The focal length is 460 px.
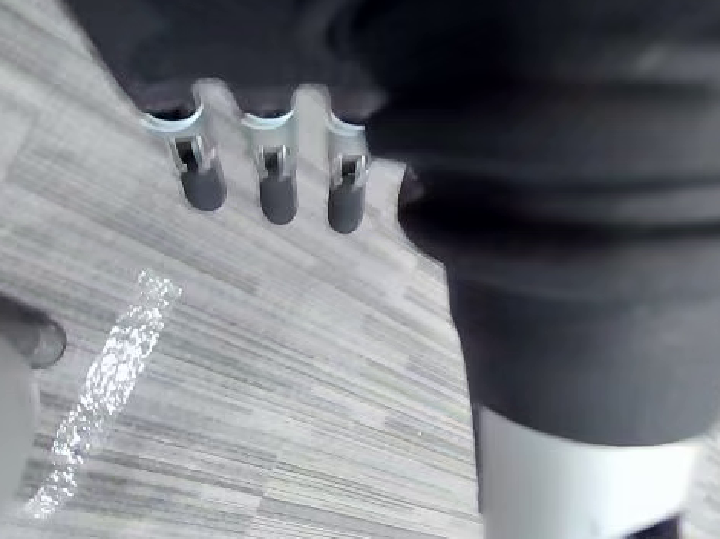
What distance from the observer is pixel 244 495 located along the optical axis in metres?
0.66

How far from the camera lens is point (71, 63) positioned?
48.4cm

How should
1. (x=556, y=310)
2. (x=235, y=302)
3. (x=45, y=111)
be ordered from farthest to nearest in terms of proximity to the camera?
(x=235, y=302), (x=45, y=111), (x=556, y=310)

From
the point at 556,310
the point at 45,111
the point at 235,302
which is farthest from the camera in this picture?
the point at 235,302

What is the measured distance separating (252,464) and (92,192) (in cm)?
42.7

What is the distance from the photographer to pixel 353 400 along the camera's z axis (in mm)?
765

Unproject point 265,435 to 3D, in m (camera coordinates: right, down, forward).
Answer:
(-0.138, 0.244, 0.669)

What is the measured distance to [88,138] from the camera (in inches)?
19.65

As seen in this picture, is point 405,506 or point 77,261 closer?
point 77,261

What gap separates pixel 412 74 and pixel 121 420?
60.8 cm

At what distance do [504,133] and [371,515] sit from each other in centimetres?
88.4

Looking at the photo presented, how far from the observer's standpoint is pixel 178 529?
1.975 ft

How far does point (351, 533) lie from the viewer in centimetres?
79.1

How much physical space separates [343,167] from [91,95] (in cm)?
47.5

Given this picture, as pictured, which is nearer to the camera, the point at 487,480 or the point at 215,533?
the point at 487,480

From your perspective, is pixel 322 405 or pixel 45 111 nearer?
pixel 45 111

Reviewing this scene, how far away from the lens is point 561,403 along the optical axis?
0.212 feet

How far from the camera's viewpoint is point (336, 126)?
0.14 m

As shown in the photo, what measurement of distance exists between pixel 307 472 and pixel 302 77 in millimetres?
734

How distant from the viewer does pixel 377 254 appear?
767mm

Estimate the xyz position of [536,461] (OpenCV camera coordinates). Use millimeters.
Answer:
(25, 27, 68)

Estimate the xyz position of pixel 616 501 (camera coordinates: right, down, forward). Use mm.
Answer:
(35, 32, 67)

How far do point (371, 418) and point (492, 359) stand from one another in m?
0.77
